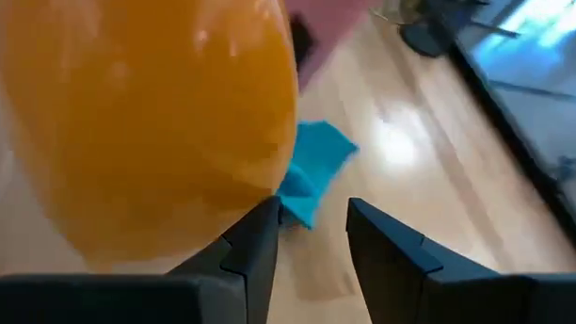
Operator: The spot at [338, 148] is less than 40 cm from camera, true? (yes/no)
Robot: Yes
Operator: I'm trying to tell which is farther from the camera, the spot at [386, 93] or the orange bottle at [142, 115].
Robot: The spot at [386, 93]
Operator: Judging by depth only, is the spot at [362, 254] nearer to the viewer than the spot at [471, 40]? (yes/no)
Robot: Yes
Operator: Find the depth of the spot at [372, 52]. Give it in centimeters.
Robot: 42.7 cm
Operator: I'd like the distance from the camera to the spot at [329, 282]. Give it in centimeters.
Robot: 23.1 cm
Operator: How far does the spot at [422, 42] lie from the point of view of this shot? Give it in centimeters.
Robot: 47.3 cm
